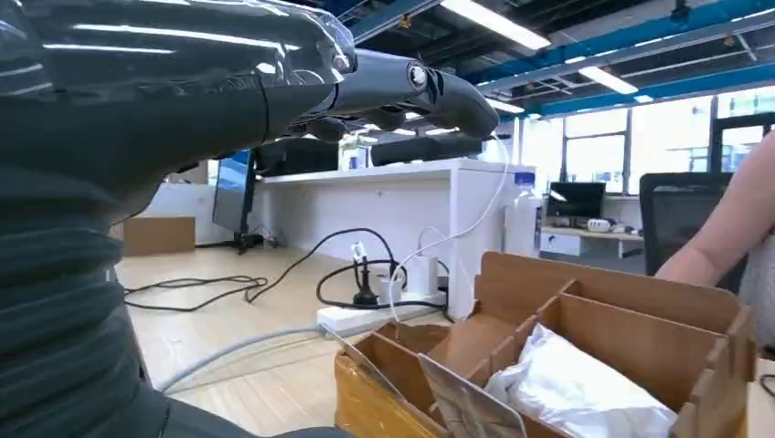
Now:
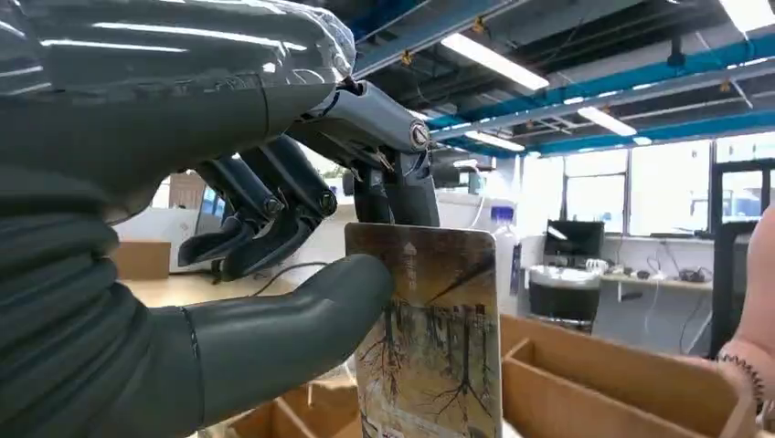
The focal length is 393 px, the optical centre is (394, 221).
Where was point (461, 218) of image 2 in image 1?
[485, 184]
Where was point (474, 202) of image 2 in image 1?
[498, 168]
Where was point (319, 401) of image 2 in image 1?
[402, 335]
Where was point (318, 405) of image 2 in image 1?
[402, 338]
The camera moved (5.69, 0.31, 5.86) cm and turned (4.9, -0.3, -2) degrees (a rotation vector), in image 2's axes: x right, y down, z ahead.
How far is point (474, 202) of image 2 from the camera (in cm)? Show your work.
Match in image 1: (498, 168)
Lens distortion: small
Corrected for the turn = (498, 168) rotated by (-4.9, 0.3, 2) degrees = (501, 206)
Shift in x = 501 − 474 = 27 px
Pixels from centre = 501 − 394 = 107 px
Depth = (focal length × move right − pixels from centre × move ahead) ÷ shift = (393 × 5.69 − 107 × 5.86) ÷ 27 = (2236.17 − 627.02) ÷ 27 = 1609.15 ÷ 27 = 59.6 cm
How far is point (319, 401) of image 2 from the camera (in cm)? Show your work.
Match in image 1: (402, 335)
Lens distortion: small
Corrected for the turn = (402, 335) rotated by (-4.9, 0.3, 2) degrees = (400, 373)
Shift in x = 400 − 319 = 81 px
Pixels from centre = 400 − 394 = 6 px
Depth = (focal length × move right − pixels from centre × move ahead) ÷ shift = (393 × 5.69 − 6 × 5.86) ÷ 81 = (2236.17 − 35.16) ÷ 81 = 2201.01 ÷ 81 = 27.2 cm
